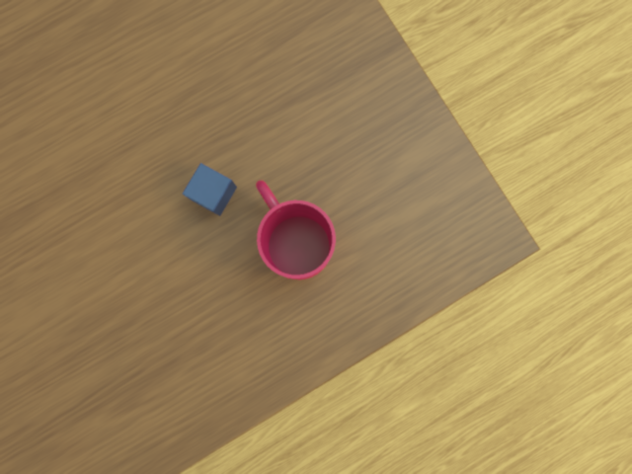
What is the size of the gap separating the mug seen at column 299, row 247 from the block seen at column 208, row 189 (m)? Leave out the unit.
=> 0.028
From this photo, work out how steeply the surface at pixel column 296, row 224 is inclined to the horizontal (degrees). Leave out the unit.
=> 0
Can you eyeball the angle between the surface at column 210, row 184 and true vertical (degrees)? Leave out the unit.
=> 90
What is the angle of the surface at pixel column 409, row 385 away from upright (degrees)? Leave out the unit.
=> 90
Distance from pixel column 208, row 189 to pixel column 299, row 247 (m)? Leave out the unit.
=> 0.111
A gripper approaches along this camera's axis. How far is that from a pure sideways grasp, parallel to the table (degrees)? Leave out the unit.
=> 84
